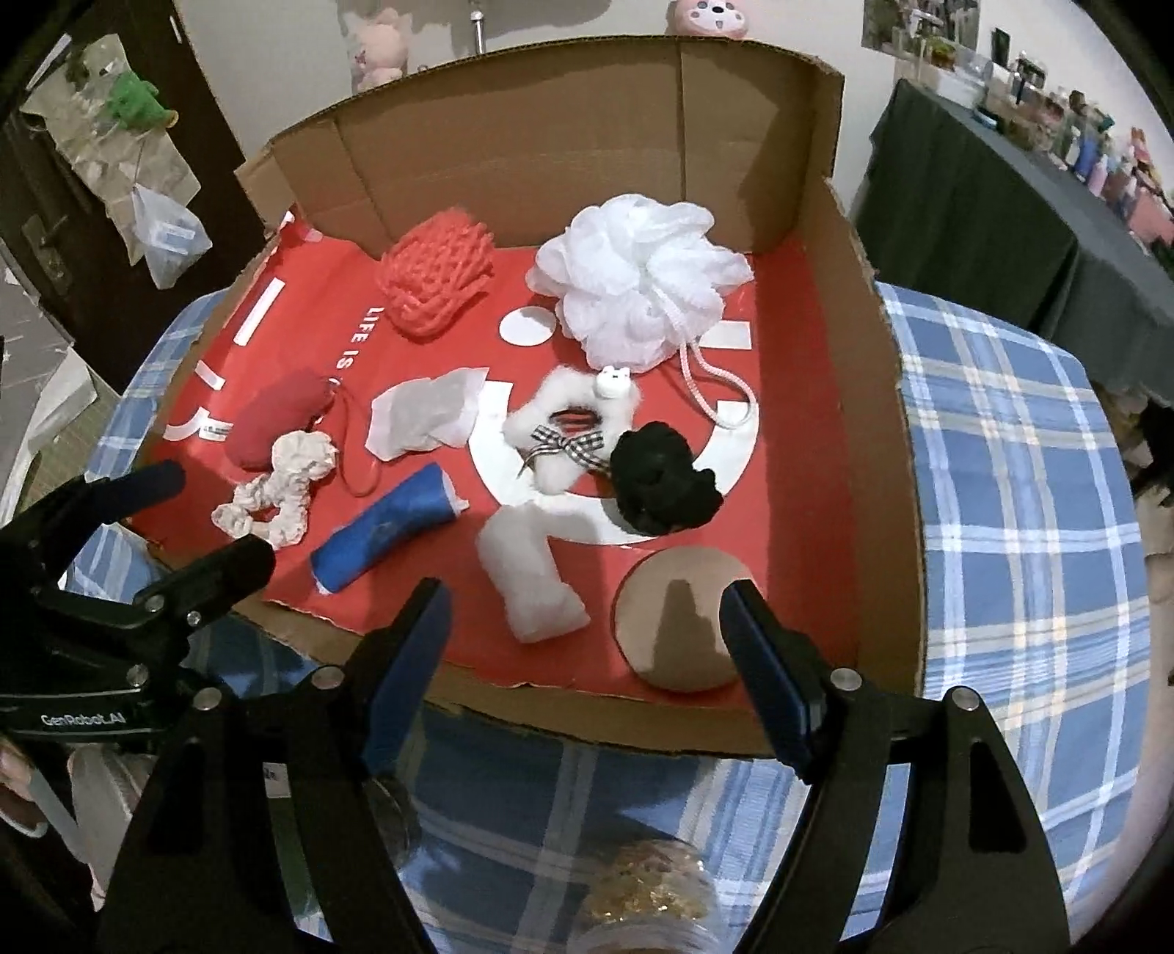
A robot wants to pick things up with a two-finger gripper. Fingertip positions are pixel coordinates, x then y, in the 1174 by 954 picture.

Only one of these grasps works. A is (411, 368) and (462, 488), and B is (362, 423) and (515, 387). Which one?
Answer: B

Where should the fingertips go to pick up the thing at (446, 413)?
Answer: [[360, 456], [511, 385]]

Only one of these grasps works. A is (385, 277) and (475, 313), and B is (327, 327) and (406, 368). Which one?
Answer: A

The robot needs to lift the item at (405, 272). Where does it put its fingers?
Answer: [[373, 296], [473, 319]]

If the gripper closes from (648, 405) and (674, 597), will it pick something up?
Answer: Yes

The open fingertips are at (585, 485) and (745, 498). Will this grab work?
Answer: Yes

